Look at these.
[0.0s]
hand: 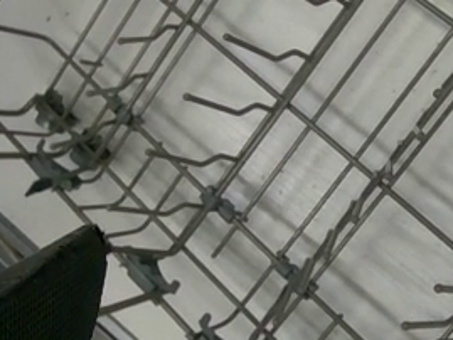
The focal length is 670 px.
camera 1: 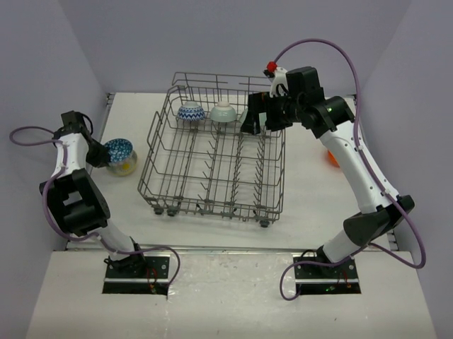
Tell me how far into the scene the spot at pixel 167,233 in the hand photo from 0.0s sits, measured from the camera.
51.4cm
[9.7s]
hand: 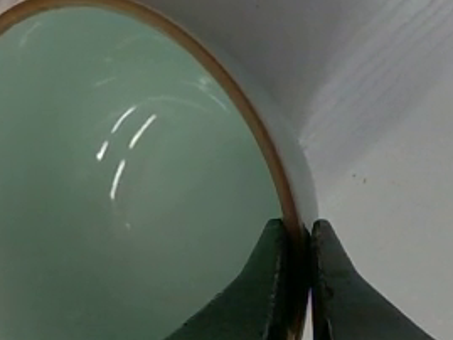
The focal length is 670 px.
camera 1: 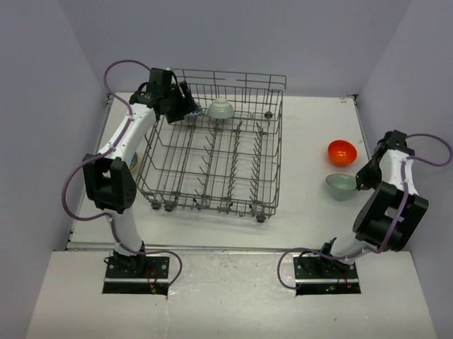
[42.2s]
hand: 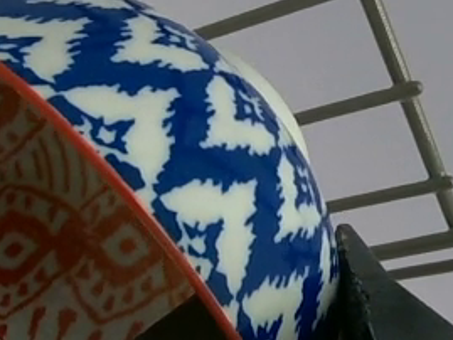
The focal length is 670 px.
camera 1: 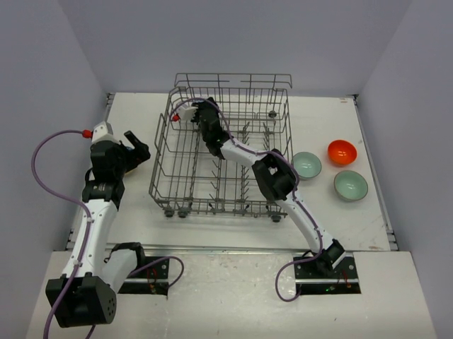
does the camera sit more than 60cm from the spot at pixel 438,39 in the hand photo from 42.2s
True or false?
false
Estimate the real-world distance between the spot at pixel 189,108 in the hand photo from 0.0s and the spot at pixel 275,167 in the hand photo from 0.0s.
8.6cm
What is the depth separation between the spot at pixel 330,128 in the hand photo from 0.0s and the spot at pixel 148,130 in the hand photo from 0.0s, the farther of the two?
7.6cm
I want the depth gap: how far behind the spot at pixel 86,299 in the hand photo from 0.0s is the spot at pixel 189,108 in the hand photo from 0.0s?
37.8cm
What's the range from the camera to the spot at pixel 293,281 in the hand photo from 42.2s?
9.7cm
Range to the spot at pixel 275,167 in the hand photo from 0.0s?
48.4cm
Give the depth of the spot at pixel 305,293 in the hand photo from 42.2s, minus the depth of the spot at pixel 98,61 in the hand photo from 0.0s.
-45.6cm
